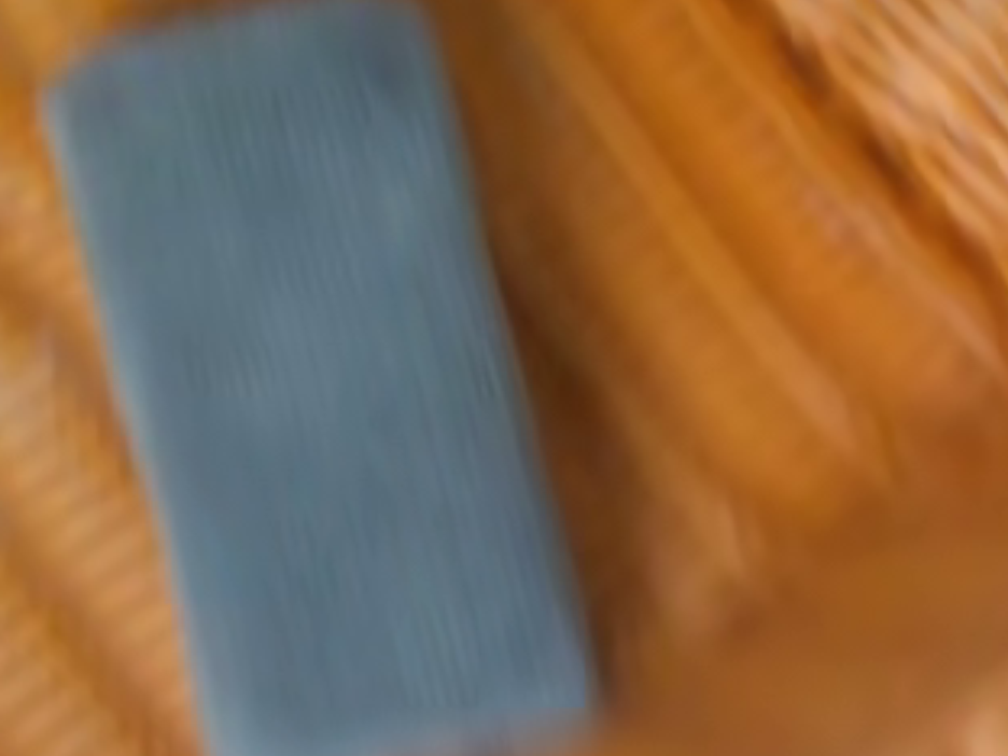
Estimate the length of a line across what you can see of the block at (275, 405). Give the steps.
Actual span ≈ 5.7 cm
Edges: (133, 442), (515, 345)
Span in the image = √((515 - 133)² + (442 - 345)²) = 394 px
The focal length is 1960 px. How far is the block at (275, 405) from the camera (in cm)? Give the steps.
Distance = focal length · actual span / span in the image = 1960 · 5.7 / 394 = 28.4 cm
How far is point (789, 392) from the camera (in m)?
0.303
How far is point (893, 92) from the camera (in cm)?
29.8
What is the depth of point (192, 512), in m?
0.280
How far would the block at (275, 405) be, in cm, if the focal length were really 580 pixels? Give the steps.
Distance = focal length · actual span / span in the image = 580 · 5.7 / 394 = 8.4 cm
